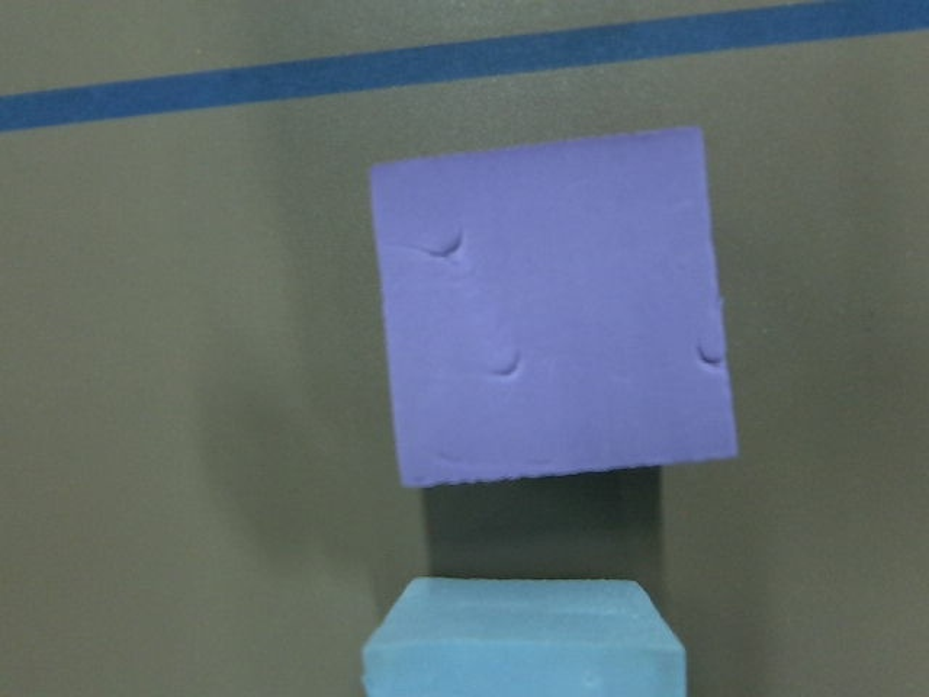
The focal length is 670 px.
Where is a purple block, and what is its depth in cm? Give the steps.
Pixel: (550, 321)
Endpoints: (384, 327), (719, 291)
Size in pixels = √((719 − 384)² + (327 − 291)²) = 337 px
Real size ≈ 6.0 cm
Depth = focal length × real size / size in pixels = 670 × 6.0 / 337 = 11.9 cm
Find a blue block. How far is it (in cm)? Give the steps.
Pixel: (523, 639)
Endpoints: (370, 636), (677, 636)
Size in pixels = 677 − 370 = 307 px
Real size ≈ 6.1 cm
Depth = focal length × real size / size in pixels = 670 × 6.1 / 307 = 13.3 cm
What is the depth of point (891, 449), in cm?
17.6
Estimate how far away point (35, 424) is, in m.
0.191
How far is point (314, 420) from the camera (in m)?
0.186
